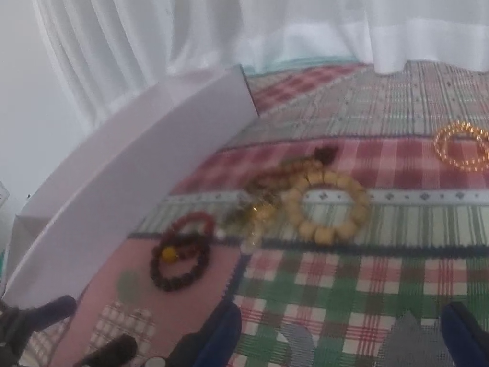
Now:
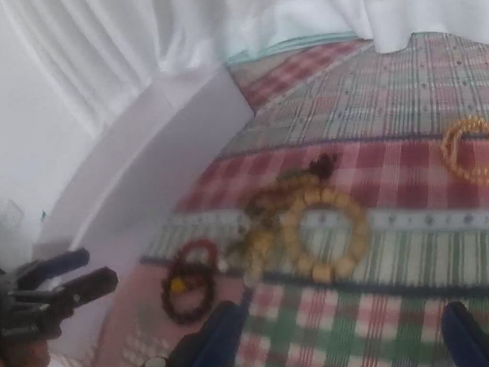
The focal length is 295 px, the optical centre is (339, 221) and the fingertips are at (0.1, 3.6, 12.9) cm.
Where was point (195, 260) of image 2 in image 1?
[191, 231]
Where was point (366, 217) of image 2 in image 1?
[366, 193]
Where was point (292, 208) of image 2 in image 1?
[295, 186]
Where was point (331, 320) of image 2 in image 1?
[332, 279]
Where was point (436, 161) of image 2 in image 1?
[429, 154]
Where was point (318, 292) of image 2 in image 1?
[318, 256]
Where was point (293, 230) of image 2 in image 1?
[295, 204]
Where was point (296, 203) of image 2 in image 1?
[300, 182]
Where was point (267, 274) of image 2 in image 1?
[267, 242]
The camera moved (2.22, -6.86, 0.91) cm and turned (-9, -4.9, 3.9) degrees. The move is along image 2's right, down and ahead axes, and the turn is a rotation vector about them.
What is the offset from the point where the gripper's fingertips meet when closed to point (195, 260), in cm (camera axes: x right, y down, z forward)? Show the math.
In image 1: (191, 231)
Lens distortion: significant, but it mostly cancels in the depth
Corrected for the turn = (191, 231) rotated by (9, 4.9, -3.9) degrees = (220, 194)
Shift in y = 194 - 260 = -66 px
Pixels from centre = 194 - 221 = -27 px
Depth = (focal length × move down - pixels from centre × move ahead) / shift = (295 × (-6.86) - (-27) × 0.91) / (-66) = (-2023.7 - (-24.57)) / (-66) = -1999.13 / (-66) = 30.3 cm
Right of the camera ≈ -16.3 cm
Down from the camera ≈ 4.5 cm
From the fingertips = (right, down, depth) - fingertips = (-16.3, 4.5, 30.3) - (0.1, 3.6, 12.9) = (-16.4, 0.9, 17.4) cm
Would closing now pinch that exact spot? no
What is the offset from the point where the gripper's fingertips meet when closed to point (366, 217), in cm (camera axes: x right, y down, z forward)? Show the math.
In image 1: (366, 193)
Lens distortion: small
Corrected for the turn = (366, 193) rotated by (9, 4.9, -3.9) degrees = (389, 142)
Shift in y = 142 - 217 = -75 px
Pixels from centre = 142 - 221 = -79 px
Depth = (focal length × move down - pixels from centre × move ahead) / shift = (295 × (-6.86) - (-79) × 0.91) / (-75) = (-2023.7 - (-71.89)) / (-75) = -1951.81 / (-75) = 26.0 cm
Right of the camera = (x - centre x) × depth / focal length = (366 - 339) × 26.0 / 295 = 2.4 cm
Down from the camera = (y - centre y) × depth / focal length = (217 - 221) × 26.0 / 295 = -0.4 cm
From the fingertips = (right, down, depth) - fingertips = (2.4, -0.4, 26.0) - (0.1, 3.6, 12.9) = (2.3, -4.0, 13.1) cm
Would closing now pinch that exact spot? no
